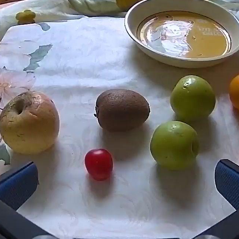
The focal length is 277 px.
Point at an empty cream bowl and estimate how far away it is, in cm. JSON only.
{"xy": [184, 30], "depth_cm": 45.2}
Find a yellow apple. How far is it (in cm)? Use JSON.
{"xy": [28, 122], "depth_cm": 26.6}
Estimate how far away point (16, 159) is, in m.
0.299
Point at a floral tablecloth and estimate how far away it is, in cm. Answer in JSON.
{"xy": [88, 63], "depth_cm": 40.8}
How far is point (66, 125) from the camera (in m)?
0.333
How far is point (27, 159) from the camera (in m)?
0.300
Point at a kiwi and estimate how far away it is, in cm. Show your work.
Position in the image: (122, 109)
Edge pixels: (95, 110), (150, 110)
Apparent span = 150 - 95 = 55 px
Physical span ≈ 6.2 cm
Distance = focal length · physical span / apparent span = 277 · 6.2 / 55 = 31.2 cm
